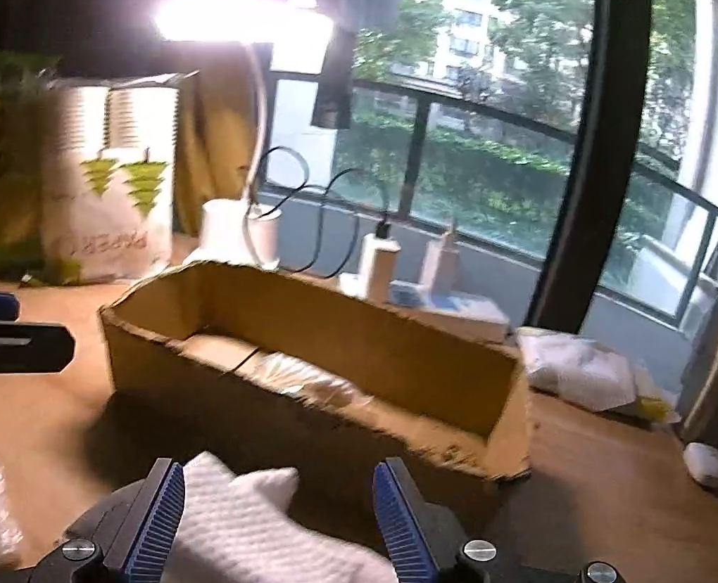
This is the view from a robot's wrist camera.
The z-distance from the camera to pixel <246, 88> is 18.5 inches.
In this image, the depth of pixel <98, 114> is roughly 13.6 inches.
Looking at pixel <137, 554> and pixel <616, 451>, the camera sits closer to pixel <137, 554>.
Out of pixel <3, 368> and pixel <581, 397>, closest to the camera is pixel <3, 368>.
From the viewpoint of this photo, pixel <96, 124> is 13.6 inches away.
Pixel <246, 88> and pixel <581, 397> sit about 19.5 inches from each other.
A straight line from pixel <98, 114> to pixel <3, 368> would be 13.2 inches long.
